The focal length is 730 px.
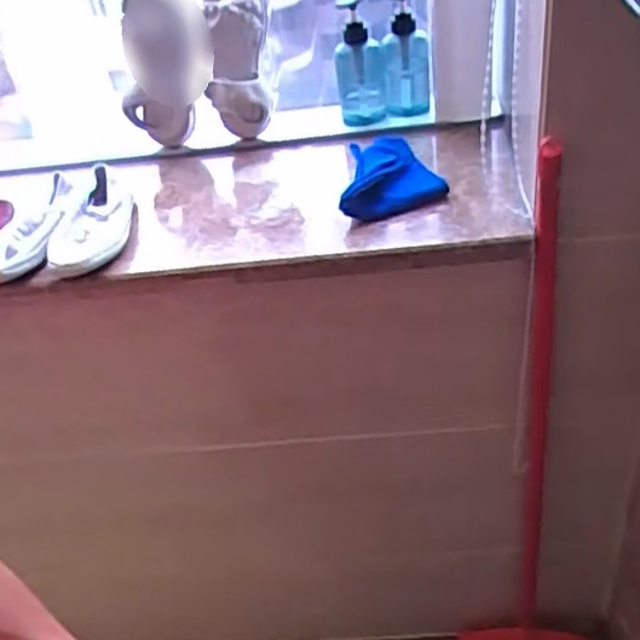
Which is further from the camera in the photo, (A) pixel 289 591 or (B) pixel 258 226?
(A) pixel 289 591

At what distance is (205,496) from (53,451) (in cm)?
21.7

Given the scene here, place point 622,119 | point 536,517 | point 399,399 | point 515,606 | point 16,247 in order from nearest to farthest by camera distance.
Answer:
point 622,119
point 16,247
point 399,399
point 536,517
point 515,606

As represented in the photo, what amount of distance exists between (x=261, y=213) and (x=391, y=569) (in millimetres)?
650

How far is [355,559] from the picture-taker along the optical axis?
1.163 meters

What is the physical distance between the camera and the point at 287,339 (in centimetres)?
87.0

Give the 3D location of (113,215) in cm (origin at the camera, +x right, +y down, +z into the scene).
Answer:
(-22.5, -11.4, 80.9)

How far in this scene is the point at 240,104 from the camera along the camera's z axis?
2.898 ft

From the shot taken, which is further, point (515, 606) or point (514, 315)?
point (515, 606)

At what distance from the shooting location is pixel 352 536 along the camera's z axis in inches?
44.55

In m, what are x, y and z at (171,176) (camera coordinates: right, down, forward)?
(-0.189, -0.183, 0.938)

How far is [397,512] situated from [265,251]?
1.635 feet

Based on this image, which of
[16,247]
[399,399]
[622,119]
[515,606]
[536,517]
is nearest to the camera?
[622,119]

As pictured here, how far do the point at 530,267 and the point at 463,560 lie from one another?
22.72 inches

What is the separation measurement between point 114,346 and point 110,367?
0.038 m

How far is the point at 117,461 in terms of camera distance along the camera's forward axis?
1.017 metres

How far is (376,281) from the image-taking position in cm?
80.1

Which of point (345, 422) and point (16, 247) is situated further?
point (345, 422)

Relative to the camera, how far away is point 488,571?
1.165 metres

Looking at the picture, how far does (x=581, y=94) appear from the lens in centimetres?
68.0

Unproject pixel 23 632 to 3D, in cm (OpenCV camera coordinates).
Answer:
(-17.1, 18.0, 43.2)

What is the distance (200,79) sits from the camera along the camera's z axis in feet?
2.734

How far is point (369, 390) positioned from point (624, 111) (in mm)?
448
